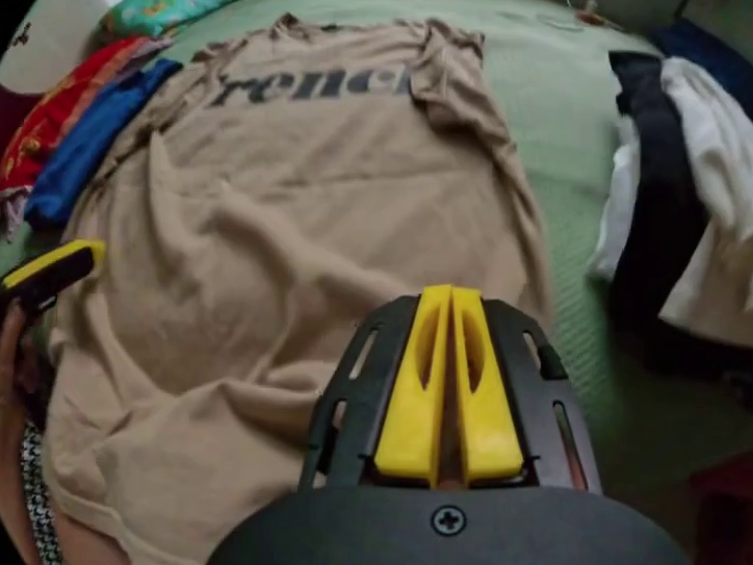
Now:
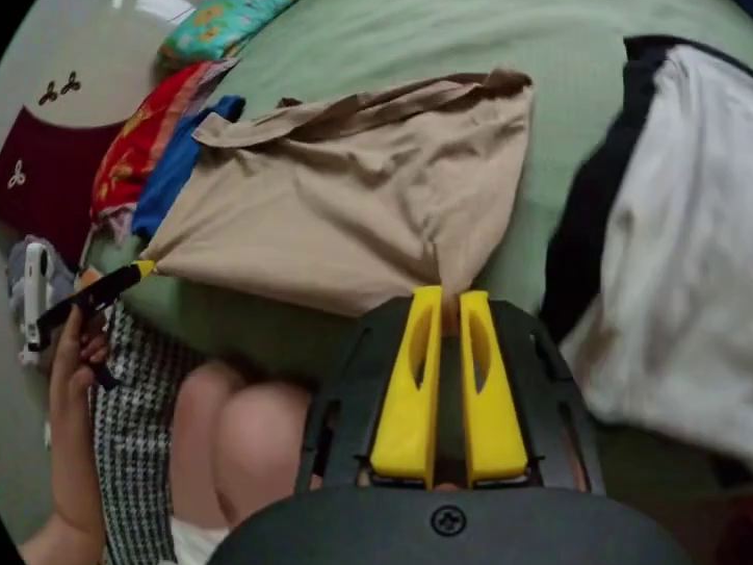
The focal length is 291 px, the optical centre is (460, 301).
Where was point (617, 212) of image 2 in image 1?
[701, 158]
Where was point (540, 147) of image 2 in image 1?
[542, 131]
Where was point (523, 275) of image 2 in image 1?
[562, 246]
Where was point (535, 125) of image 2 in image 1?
[530, 113]
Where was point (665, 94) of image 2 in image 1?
[680, 86]
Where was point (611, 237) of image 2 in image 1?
[705, 177]
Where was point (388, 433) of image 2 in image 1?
moved
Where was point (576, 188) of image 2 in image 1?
[646, 142]
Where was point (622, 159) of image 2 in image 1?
[671, 127]
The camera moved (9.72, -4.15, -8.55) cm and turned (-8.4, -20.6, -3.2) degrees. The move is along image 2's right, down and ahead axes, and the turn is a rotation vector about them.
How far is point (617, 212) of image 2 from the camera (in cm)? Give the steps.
In image 1: (701, 158)
Lens distortion: too large to triangulate
Depth ≈ 13.8 cm
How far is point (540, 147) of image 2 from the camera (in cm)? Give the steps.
In image 1: (542, 131)
Lens distortion: too large to triangulate
Depth ≈ 28.0 cm
